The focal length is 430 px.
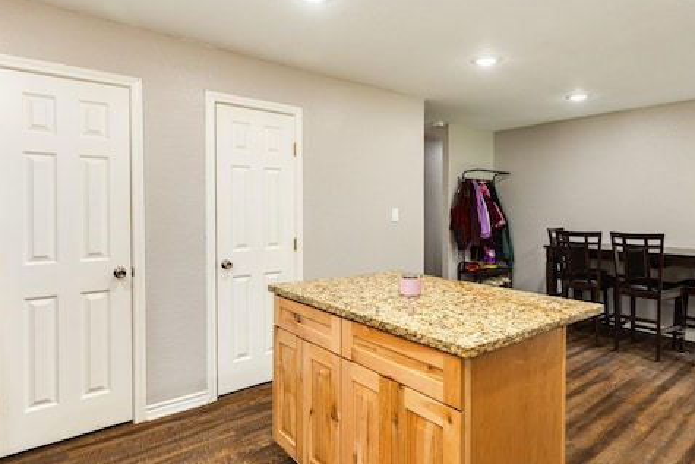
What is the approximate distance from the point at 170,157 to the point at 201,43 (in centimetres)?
76

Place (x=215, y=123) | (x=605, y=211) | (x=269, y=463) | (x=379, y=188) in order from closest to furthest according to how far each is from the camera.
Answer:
(x=269, y=463), (x=215, y=123), (x=379, y=188), (x=605, y=211)

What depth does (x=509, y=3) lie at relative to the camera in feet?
7.09

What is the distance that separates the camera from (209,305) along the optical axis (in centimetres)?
291

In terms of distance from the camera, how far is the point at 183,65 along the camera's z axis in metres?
2.73

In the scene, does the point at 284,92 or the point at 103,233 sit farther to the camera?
the point at 284,92

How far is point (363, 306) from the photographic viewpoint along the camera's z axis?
5.67 ft

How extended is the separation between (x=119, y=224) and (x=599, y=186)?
4589mm

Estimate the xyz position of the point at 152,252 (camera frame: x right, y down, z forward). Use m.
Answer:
(-1.16, 0.12, 2.69)

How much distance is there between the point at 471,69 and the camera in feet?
10.5

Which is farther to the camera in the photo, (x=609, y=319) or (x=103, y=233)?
(x=609, y=319)

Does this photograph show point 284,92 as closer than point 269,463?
No

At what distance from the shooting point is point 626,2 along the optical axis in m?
2.09

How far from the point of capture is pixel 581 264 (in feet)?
13.5

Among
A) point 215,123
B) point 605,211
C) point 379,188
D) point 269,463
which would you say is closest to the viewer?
point 269,463

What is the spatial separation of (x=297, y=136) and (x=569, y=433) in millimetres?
2578

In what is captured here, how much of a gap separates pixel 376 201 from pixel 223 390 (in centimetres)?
186

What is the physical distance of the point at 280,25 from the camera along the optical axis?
97.6 inches

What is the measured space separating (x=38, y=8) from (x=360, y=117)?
216 cm

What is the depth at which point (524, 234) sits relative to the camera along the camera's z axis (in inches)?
210

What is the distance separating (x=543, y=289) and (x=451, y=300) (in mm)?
3957

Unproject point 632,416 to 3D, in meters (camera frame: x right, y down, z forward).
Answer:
(1.73, 1.11, 2.57)

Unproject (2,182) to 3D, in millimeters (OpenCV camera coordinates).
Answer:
(-1696, -251, 2238)
